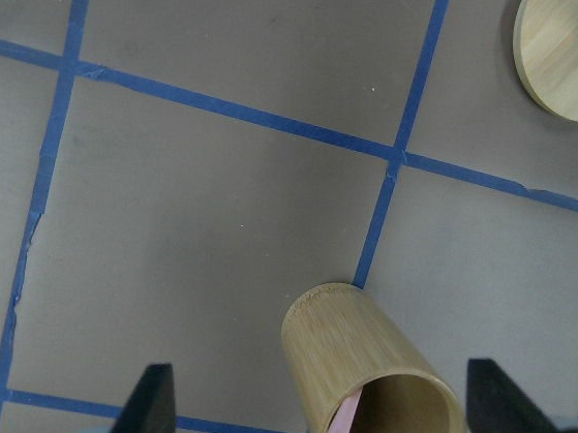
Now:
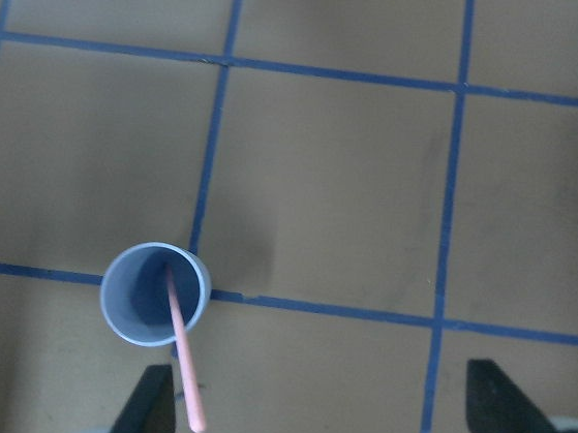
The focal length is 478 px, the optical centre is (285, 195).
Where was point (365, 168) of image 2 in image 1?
out of view
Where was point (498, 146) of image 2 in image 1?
out of view
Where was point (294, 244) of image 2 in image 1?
out of view
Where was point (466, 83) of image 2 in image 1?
out of view
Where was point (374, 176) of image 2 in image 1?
out of view
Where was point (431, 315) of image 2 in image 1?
[60, 52]
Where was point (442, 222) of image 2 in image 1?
out of view
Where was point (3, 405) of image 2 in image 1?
out of view
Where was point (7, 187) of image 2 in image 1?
out of view
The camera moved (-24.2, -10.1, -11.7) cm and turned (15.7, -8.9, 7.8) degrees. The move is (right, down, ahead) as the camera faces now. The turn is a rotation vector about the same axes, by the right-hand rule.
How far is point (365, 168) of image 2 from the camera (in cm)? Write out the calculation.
Same point in image 1: out of view, so can't triangulate
Depth by eye ≈ 47.4 cm
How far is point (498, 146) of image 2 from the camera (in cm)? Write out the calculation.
Same point in image 1: out of view, so can't triangulate
Depth by eye ≈ 47.5 cm
